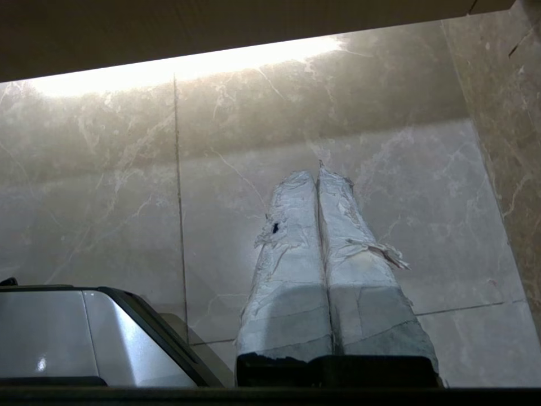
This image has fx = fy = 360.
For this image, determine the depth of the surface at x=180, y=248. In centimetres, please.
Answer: 65.5 cm
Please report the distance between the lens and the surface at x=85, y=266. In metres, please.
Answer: 0.656 m
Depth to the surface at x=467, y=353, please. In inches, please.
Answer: 22.2 in
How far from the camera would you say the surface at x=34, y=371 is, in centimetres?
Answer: 37.1 cm
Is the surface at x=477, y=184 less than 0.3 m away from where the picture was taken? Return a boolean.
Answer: false
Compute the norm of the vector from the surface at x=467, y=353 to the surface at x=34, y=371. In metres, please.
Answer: 0.594 m
